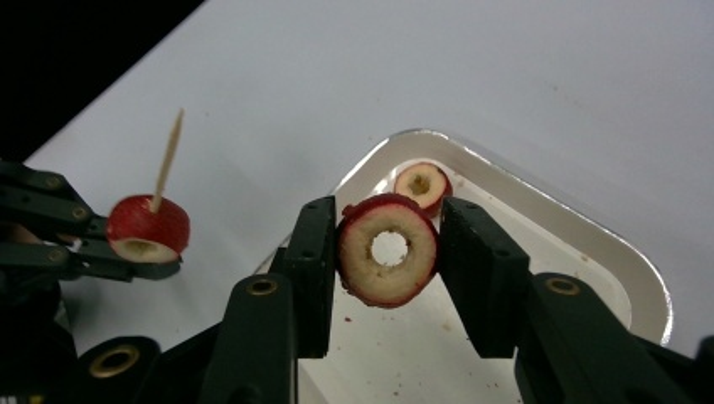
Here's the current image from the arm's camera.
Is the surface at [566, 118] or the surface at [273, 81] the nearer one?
the surface at [566, 118]
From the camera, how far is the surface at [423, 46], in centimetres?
25.7 centimetres
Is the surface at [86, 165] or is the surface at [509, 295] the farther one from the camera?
the surface at [86, 165]
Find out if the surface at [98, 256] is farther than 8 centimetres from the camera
yes
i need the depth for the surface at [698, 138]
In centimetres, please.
16.6 centimetres
